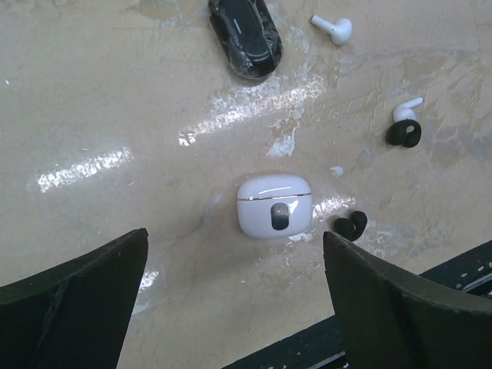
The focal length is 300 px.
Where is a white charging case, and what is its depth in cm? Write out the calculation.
Pixel: (274, 203)
Opposite edges: (237, 206), (311, 206)
Apparent size = 311 - 237 = 74 px
Real size: about 5.2 cm
Distance from the camera = focal length * real size / apparent size = 300 * 5.2 / 74 = 21.1 cm
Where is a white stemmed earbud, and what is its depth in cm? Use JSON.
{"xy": [340, 31], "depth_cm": 21.9}
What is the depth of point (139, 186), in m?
0.214
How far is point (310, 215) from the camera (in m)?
0.212
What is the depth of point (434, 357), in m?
0.060
